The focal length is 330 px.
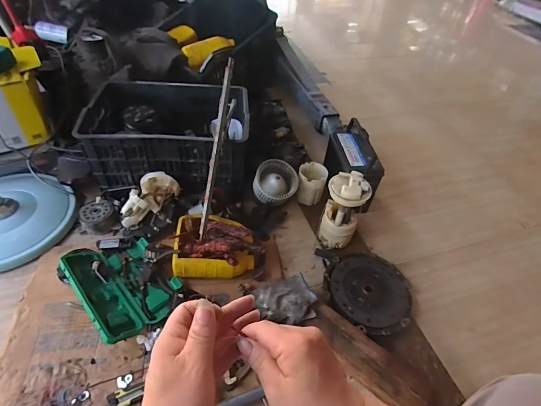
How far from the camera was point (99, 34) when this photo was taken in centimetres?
112.4

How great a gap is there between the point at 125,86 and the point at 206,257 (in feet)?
2.340

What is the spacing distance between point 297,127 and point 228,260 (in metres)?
0.961

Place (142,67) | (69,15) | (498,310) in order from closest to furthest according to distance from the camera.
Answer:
(498,310) < (142,67) < (69,15)

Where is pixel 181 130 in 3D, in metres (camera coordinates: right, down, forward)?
(-0.362, -0.295, 1.327)

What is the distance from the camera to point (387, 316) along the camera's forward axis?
865 mm

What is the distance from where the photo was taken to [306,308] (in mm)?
799

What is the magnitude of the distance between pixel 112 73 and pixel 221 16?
0.619 metres

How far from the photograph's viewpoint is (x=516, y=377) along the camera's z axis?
14.86 inches

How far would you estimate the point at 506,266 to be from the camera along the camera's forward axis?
0.988m

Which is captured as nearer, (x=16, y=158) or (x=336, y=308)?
(x=336, y=308)

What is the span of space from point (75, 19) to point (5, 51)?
473 mm

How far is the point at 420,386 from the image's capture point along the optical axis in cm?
74.2

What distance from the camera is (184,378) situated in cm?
26.4

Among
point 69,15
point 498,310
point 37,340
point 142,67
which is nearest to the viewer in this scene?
point 37,340

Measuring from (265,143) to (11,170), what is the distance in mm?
896

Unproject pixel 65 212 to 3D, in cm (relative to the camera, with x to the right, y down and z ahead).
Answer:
(-66.2, 3.2, 104.8)

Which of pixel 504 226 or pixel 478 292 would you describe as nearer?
pixel 478 292

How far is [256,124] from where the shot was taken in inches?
51.75

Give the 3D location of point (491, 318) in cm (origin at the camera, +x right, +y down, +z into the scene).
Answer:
(60.9, 31.9, 89.7)

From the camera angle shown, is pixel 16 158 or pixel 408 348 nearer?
pixel 408 348

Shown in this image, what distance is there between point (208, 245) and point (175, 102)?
26.67 inches

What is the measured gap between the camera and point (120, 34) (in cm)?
147.4
